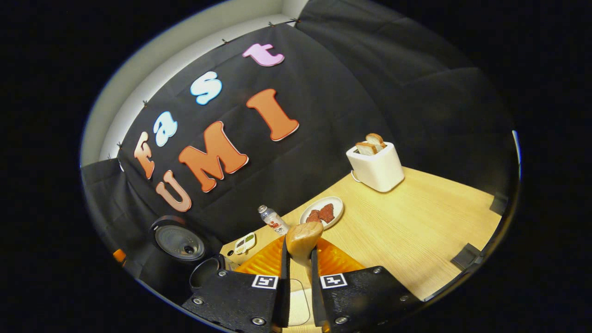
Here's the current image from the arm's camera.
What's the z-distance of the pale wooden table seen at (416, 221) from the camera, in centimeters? ~28.0 cm
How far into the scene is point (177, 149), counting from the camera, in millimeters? ~671 mm
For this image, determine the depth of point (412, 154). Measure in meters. ~0.688 m
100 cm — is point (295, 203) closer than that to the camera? yes
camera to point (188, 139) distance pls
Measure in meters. ~0.669 m
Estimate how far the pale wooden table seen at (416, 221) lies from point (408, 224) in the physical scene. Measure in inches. ~1.0 in
